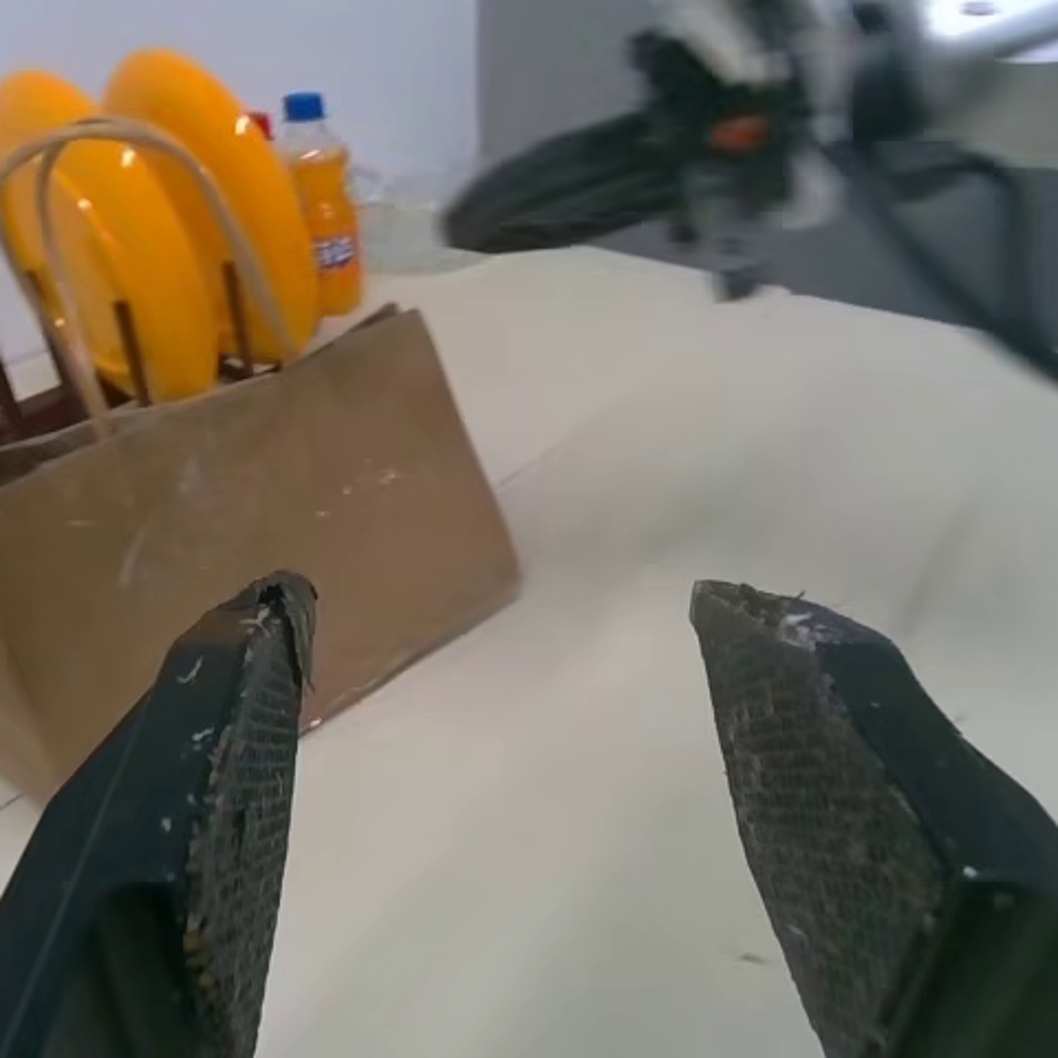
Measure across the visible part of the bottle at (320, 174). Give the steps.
Physical size ≈ 16.0 cm
Endpoints: (298, 93), (356, 308)
Size in pixels = √((356 - 298)² + (308 - 93)²) = 223 px
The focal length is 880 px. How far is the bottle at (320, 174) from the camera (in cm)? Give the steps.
Distance from the camera = focal length · physical size / size in pixels = 880 · 16.0 / 223 = 63.1 cm
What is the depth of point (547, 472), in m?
0.47
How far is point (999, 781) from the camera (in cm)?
6.3
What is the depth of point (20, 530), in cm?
25.2
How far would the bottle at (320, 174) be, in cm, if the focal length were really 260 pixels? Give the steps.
Distance from the camera = focal length · physical size / size in pixels = 260 · 16.0 / 223 = 18.7 cm
